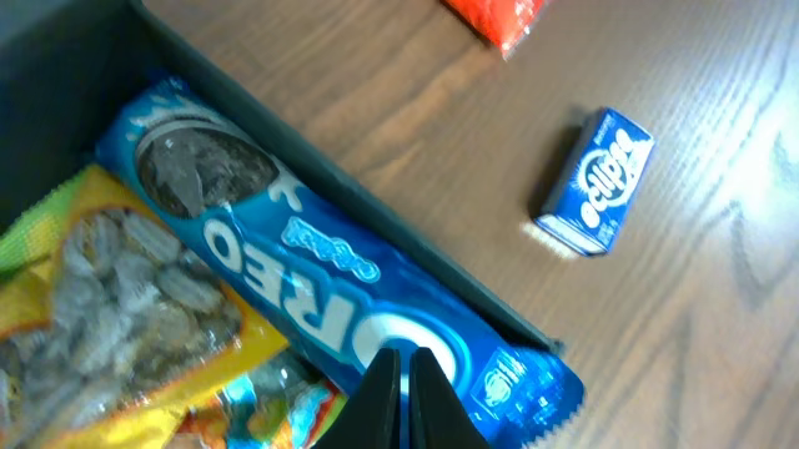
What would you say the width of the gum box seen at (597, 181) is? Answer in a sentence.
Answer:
I'd estimate 0.041 m.
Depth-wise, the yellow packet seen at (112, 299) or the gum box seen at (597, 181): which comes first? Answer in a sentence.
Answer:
The nearer one is the yellow packet.
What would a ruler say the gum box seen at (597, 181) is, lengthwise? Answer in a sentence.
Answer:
I make the gum box seen at (597, 181) about 0.082 m.
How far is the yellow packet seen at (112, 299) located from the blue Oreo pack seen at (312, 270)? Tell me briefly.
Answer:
0.076 m or so.
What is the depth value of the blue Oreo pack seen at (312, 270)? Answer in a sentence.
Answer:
Its depth is about 0.122 m.
